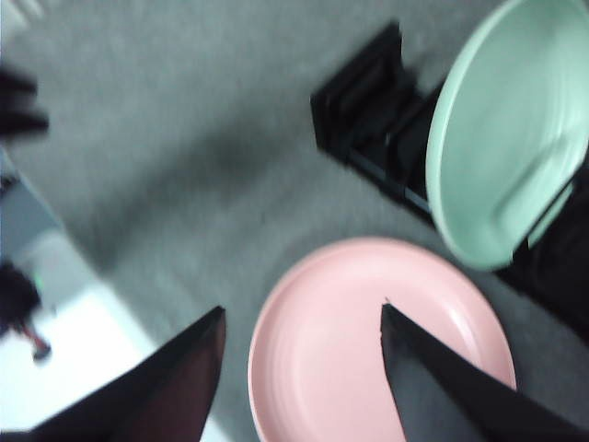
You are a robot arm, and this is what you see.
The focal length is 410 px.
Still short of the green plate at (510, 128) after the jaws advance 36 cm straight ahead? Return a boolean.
False
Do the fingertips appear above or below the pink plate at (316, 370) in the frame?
Above
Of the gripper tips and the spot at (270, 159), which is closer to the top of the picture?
The spot at (270, 159)
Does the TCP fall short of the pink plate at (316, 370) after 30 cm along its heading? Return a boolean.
False
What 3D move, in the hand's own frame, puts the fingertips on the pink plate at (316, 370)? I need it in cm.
right 1.1 / down 17.2 / forward 17.5
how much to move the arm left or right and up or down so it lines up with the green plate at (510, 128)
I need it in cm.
right 16.6 / up 2.0
